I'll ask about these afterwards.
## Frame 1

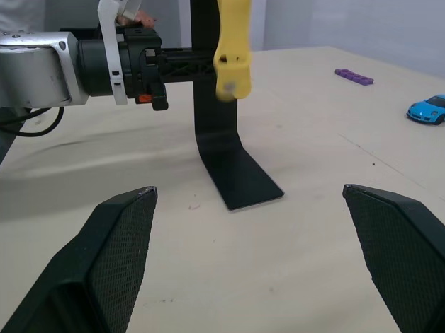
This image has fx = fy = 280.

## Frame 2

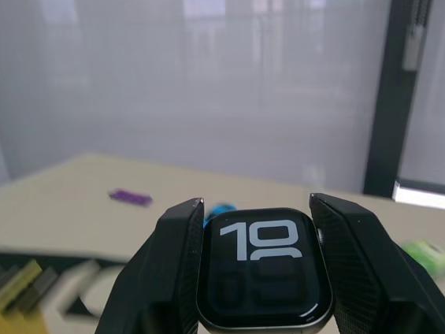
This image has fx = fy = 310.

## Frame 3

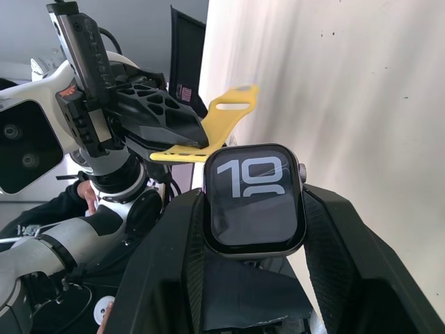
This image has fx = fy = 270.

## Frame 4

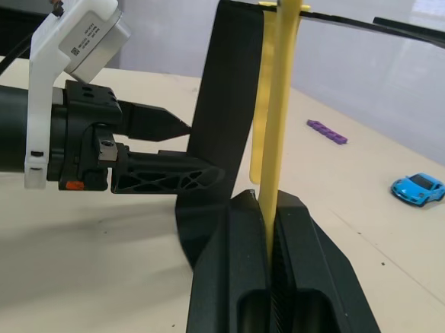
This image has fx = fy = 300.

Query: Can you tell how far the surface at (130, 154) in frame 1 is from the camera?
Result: Judging by eye, the surface at (130, 154) in frame 1 is 30.9 centimeters from the camera.
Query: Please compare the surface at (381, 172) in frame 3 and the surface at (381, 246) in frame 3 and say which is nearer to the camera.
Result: Of the surface at (381, 246) in frame 3 and the surface at (381, 172) in frame 3, the one nearer the lens is the surface at (381, 246) in frame 3.
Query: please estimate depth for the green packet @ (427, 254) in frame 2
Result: The camera is separated from the green packet @ (427, 254) in frame 2 by 38.8 centimeters.
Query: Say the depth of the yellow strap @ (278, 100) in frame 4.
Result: Relative to the camera, the yellow strap @ (278, 100) in frame 4 sits at a depth of 6.7 centimeters.
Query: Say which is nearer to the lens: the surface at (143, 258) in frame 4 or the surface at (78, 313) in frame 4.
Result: Looking at the surface at (143, 258) in frame 4 and the surface at (78, 313) in frame 4, what sits nearer the lens is the surface at (78, 313) in frame 4.
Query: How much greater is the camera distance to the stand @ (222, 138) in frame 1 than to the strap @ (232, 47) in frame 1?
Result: Along the optical axis, the stand @ (222, 138) in frame 1 lies beyond the strap @ (232, 47) in frame 1 by 11.3 centimeters.
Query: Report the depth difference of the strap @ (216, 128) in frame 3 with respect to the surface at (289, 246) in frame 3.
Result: Depth-wise, the strap @ (216, 128) in frame 3 exceeds the surface at (289, 246) in frame 3 by 4.7 centimeters.
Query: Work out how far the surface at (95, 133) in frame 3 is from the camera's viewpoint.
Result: In camera coordinates, the surface at (95, 133) in frame 3 has a depth of 15.7 centimeters.
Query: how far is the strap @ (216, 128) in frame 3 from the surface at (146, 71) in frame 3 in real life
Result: Taking depth into account, the surface at (146, 71) in frame 3 and the strap @ (216, 128) in frame 3 are 8.4 centimeters apart.
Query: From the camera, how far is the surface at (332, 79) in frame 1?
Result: Relative to the camera, the surface at (332, 79) in frame 1 sits at a depth of 58.0 centimeters.
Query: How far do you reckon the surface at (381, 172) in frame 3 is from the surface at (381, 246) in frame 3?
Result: The vector from the surface at (381, 172) in frame 3 to the surface at (381, 246) in frame 3 has a length of 8.9 centimeters.
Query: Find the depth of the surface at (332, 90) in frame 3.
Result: Relative to the camera, the surface at (332, 90) in frame 3 sits at a depth of 18.0 centimeters.
